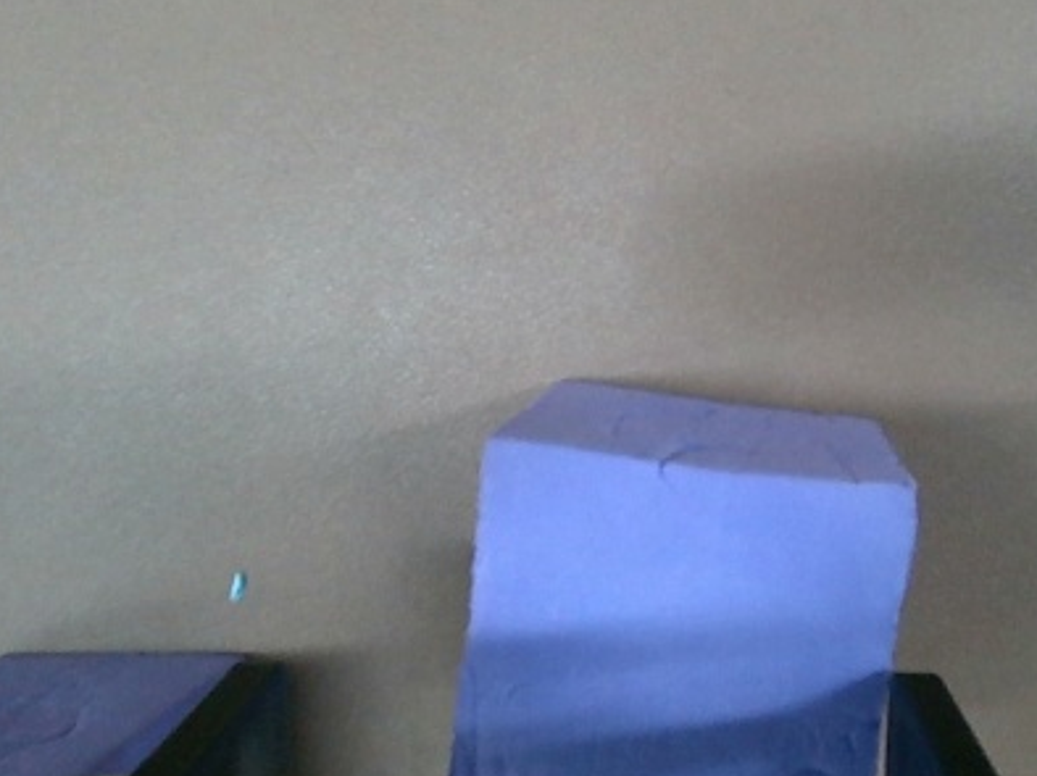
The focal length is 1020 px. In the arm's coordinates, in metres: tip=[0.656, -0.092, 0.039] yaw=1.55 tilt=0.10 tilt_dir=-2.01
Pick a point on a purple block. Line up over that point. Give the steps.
Purple block: pixel (688, 632)
Where the gripper would land: (589, 722)
Gap right in the image: about 0.018 m
Gap up in the image: about 0.021 m
Image right, in the arm's axes = (cos(yaw), sin(yaw)) = (cos(1.55), sin(1.55)) = (0.021, 1.000)
Image up, in the arm's axes = (-sin(yaw), cos(yaw)) = (-1.000, 0.021)
Move = gap right * image right + gap up * image up = 0.018 * (0.021, 1.000) + 0.021 * (-1.000, 0.021) = (-0.021, 0.018) m
New position = tip + move = (0.656, -0.092) + (-0.021, 0.018) = (0.635, -0.074) m
Distance to move = sqrt((-0.021)^2 + 0.018^2) = 0.028 m
Lined up before moving (within 0.02 m)? 0.028 >= 0.02, so no
